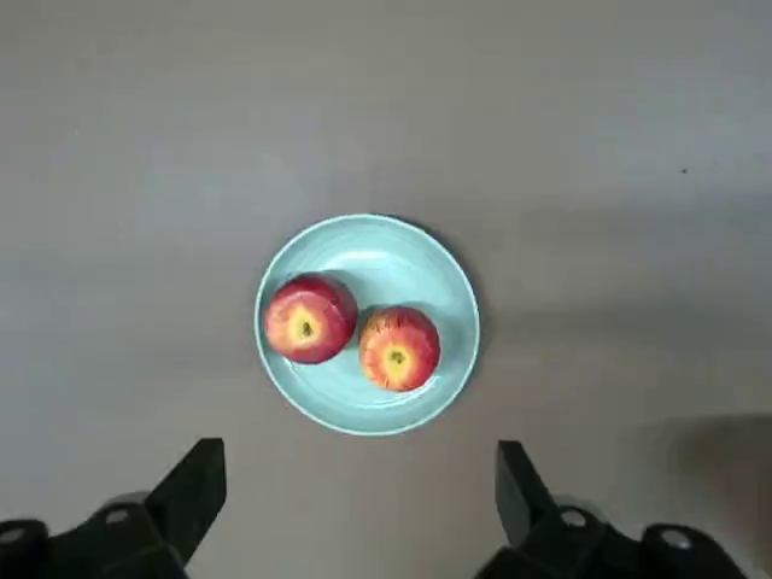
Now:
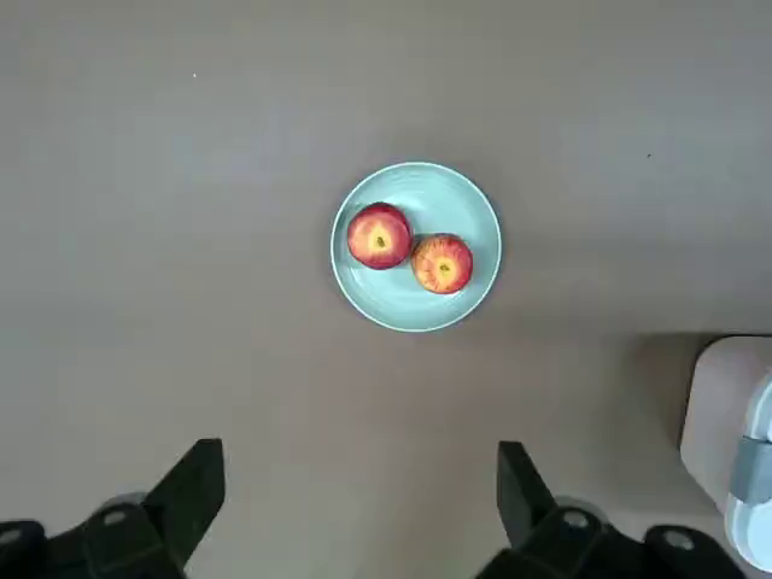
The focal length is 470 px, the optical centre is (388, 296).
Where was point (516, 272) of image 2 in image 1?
[506, 347]
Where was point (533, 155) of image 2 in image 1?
[515, 190]
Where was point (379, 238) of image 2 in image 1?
[305, 324]
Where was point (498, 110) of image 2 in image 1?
[461, 135]
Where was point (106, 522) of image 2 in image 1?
on the gripper
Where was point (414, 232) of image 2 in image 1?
[360, 306]
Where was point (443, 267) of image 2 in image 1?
[395, 356]
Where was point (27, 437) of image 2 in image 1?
out of view
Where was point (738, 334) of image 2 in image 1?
out of view
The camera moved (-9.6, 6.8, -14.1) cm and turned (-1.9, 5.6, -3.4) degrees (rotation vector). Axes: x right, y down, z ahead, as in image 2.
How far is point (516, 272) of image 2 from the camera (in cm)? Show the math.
Match in image 1: (506, 347)
Lens distortion: small
Without the rotation = (506, 347) rotated by (1.9, -5.6, 3.4) degrees = (455, 336)
Disparity in y = 336 − 272 = 64 px
Pixels from centre = 336 − 296 = 40 px
Depth = (focal length × move down − pixels from centre × move ahead) ÷ disparity = (470 × 6.8 − 40 × (-14.1)) ÷ 64 = (3196 − (-564)) ÷ 64 = 3760 ÷ 64 = 58.8 cm
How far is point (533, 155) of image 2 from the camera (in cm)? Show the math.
Match in image 1: (515, 190)
Lens distortion: small
Without the rotation = (515, 190) rotated by (1.9, -5.6, 3.4) degrees = (474, 182)
Disparity in x = 474 − 533 = -59 px
Pixels from centre = 474 − 388 = 86 px
Depth = (focal length × move right − pixels from centre × move ahead) ÷ disparity = (470 × (-9.6) − 86 × (-14.1)) ÷ (-59) = (-4512 − (-1212.6)) ÷ (-59) = -3299.4 ÷ (-59) = 55.9 cm
